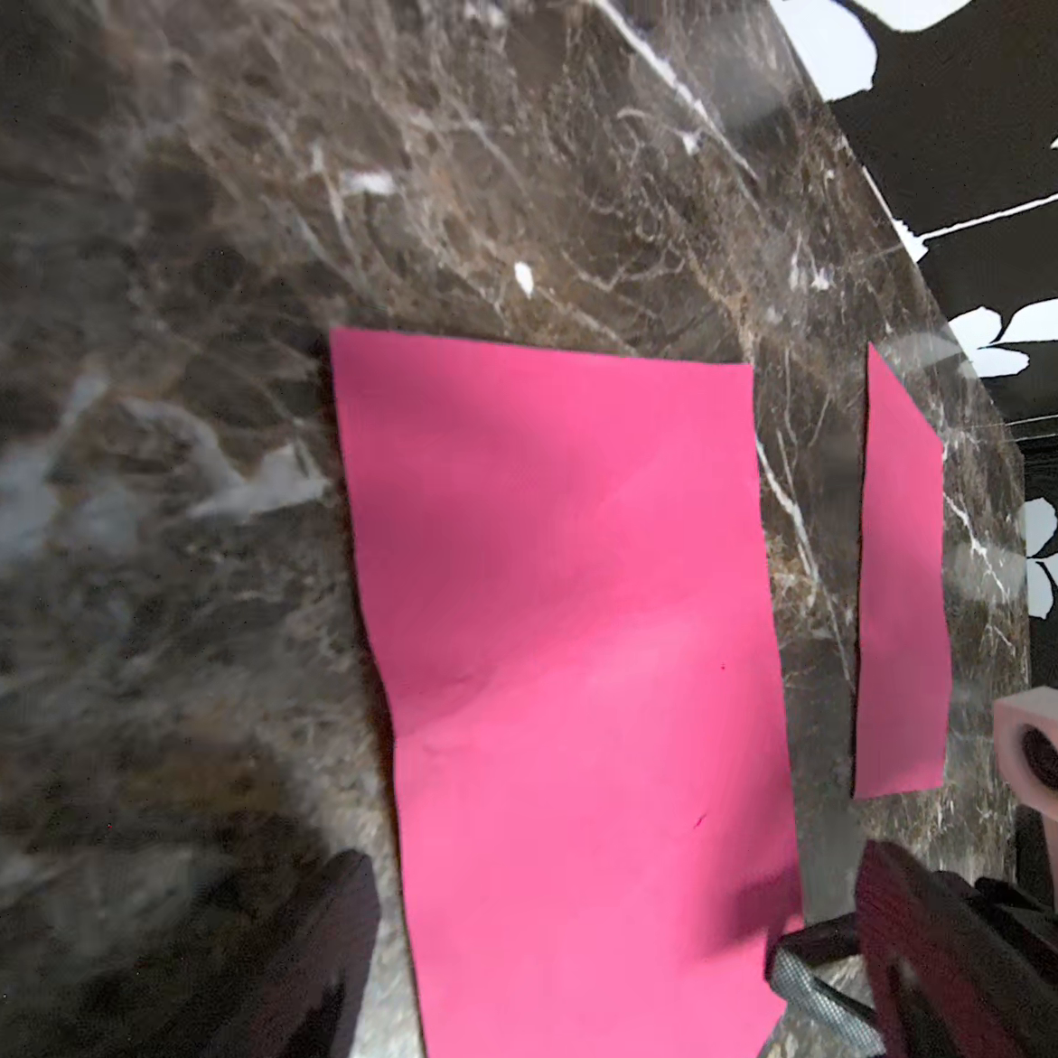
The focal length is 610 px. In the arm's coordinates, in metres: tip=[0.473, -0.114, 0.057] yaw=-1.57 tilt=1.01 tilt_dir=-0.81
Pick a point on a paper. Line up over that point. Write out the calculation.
Paper: pixel (562, 562)
Spot straight below the gripper: (466, 820)
Offset right in the picture ~ 0.024 m
Offset up in the picture ~ 0.049 m
Picture right, in the arm's axes = (cos(yaw), sin(yaw)) = (cos(-1.57), sin(-1.57)) = (0.001, -1.000)
Picture up, in the arm's axes = (-sin(yaw), cos(yaw)) = (1.000, 0.001)
Move = offset right * picture right + offset up * picture up = 0.024 * (0.001, -1.000) + 0.049 * (1.000, 0.001) = (0.049, -0.024) m
Goal = tip + move = (0.473, -0.114) + (0.049, -0.024) = (0.522, -0.138) m
Distance to move = sqrt(0.049**2 + (-0.024)**2) = 0.055 m
Lined up before the move (within 0.02 m)? 0.055 >= 0.02, so no
